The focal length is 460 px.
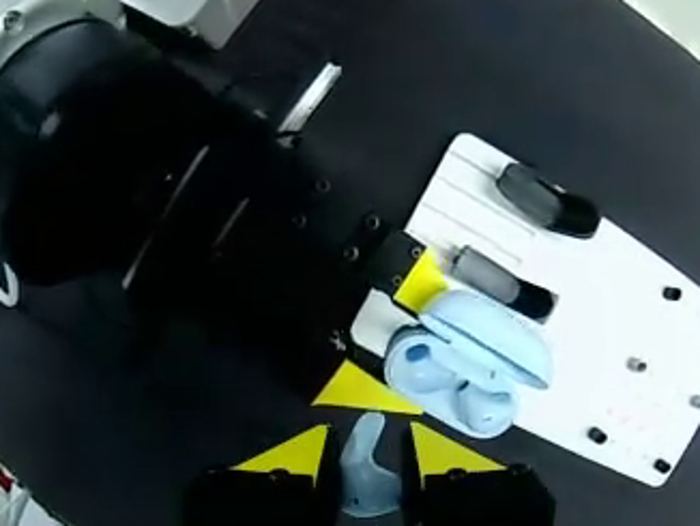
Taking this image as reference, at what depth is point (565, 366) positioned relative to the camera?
0.28 m

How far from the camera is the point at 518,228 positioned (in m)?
0.28

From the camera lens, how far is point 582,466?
0.28 m

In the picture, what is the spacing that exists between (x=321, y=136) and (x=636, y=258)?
23.6 cm

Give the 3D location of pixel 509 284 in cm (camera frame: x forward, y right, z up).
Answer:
(26.5, 9.7, -1.3)

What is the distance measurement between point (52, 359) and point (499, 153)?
375mm

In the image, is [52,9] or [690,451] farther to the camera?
[690,451]

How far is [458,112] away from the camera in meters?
0.29

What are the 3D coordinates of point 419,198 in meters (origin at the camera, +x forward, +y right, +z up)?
(0.289, 0.045, 0.042)

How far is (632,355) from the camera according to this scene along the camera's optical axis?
27.7 cm

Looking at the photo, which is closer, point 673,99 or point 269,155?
point 269,155

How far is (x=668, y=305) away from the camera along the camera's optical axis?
27.5 cm

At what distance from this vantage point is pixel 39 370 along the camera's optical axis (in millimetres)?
310

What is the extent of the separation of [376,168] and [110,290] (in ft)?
0.69

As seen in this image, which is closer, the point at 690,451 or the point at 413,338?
the point at 413,338

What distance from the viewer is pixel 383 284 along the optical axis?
144 mm

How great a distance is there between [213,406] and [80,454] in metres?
0.15
